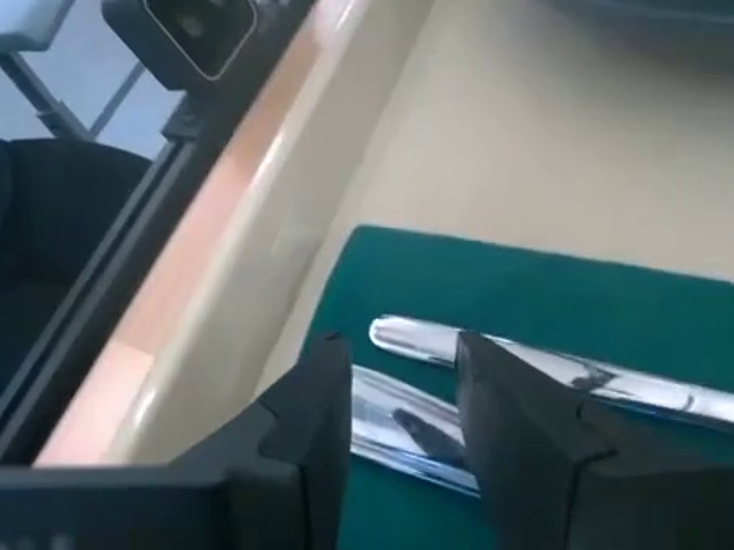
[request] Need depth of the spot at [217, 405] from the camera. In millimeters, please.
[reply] 143
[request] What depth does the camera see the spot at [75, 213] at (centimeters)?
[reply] 59.7
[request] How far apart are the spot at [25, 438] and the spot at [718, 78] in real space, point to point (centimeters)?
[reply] 24.4
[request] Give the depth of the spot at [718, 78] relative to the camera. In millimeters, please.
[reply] 146
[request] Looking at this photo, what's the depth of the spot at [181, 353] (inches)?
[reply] 5.5
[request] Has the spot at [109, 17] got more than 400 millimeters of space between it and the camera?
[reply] No.
